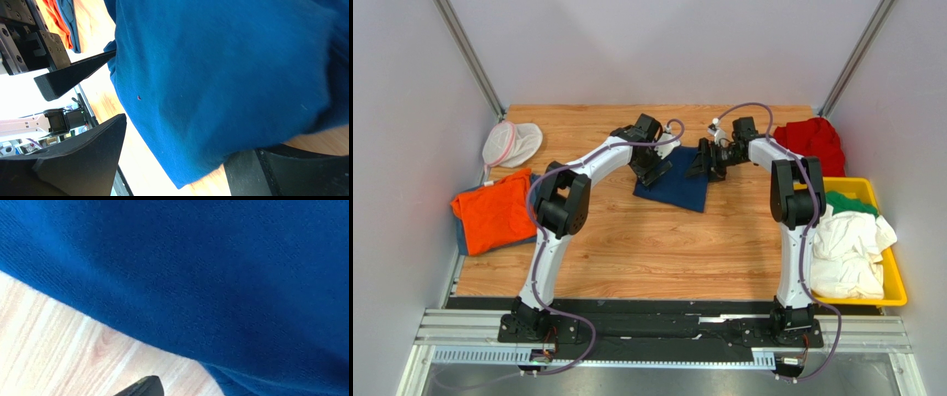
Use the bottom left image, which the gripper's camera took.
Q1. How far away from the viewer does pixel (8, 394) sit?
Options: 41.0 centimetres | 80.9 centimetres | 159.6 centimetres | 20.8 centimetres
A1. 20.8 centimetres

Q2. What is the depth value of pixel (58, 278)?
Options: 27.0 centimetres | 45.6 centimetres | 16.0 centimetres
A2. 16.0 centimetres

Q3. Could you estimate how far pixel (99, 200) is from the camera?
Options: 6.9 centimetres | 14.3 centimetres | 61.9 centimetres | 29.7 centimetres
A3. 14.3 centimetres

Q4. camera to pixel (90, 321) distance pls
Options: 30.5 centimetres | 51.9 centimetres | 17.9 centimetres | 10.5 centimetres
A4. 17.9 centimetres

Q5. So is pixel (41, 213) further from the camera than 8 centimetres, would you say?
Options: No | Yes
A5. Yes

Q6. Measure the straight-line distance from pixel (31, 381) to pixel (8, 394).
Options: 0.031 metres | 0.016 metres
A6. 0.016 metres

